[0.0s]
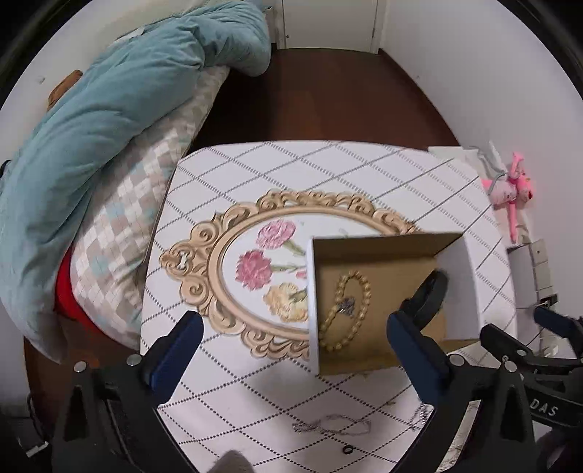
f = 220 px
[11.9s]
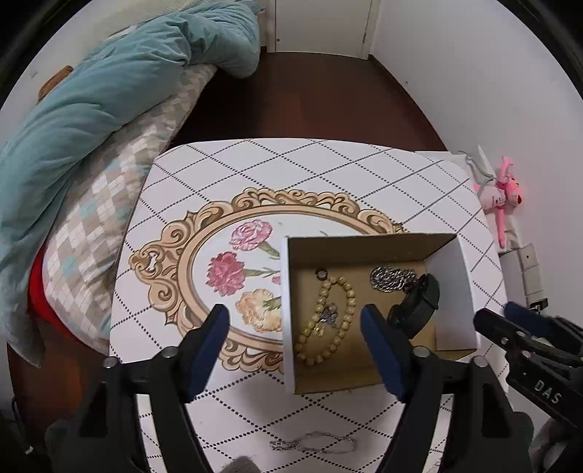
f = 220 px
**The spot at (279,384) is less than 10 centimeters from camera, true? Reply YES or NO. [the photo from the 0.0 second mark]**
NO.

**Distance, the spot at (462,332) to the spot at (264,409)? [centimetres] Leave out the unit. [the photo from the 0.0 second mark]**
23.9

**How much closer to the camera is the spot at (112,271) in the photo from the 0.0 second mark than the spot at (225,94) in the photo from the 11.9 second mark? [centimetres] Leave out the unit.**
82.4

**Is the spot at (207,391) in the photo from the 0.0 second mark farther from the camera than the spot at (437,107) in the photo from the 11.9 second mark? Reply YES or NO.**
NO.

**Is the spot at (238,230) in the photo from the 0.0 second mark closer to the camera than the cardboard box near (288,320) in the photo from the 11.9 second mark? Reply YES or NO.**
NO.

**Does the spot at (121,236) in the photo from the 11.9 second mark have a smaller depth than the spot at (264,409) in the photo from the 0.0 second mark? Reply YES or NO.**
NO.

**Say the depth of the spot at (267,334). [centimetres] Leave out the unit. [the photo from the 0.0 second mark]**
23.4

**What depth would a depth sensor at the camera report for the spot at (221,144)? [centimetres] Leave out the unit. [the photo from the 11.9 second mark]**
30.6

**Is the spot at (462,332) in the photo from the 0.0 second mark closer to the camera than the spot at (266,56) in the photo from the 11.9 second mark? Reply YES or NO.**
YES.

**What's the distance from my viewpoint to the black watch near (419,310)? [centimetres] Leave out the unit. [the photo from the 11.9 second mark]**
17.4

